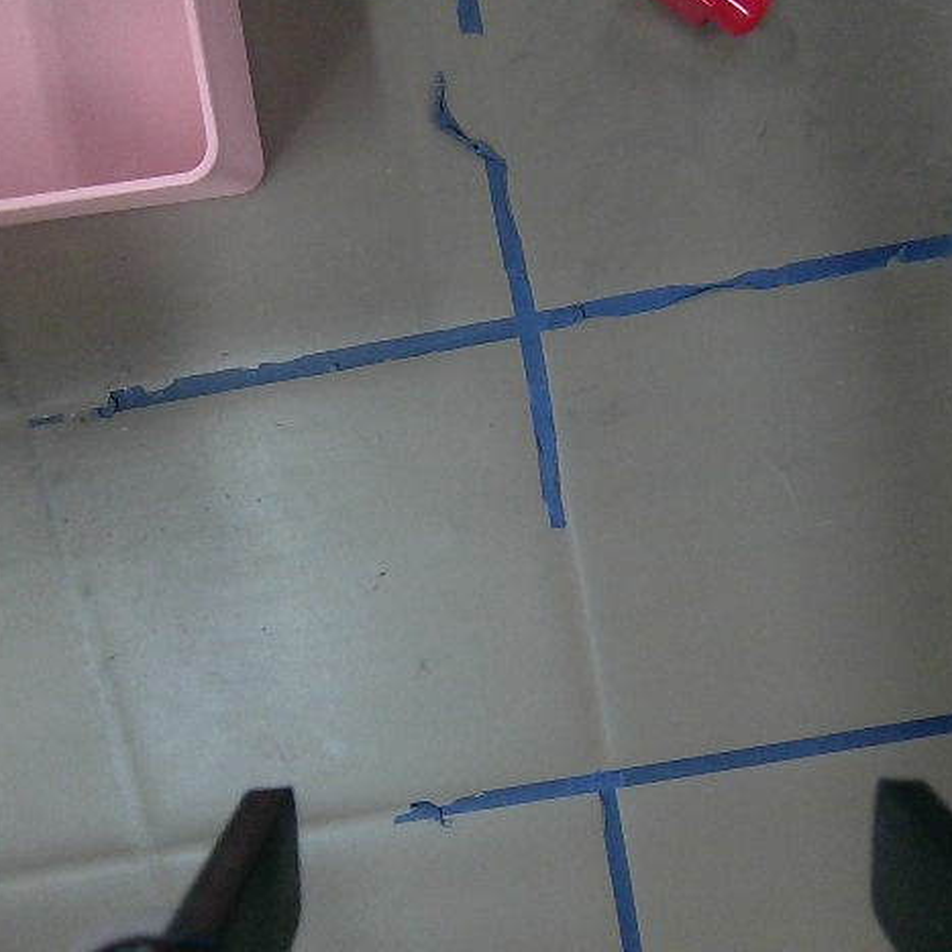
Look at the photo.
The straight-line distance between the gripper tips and the red block is 37 cm.
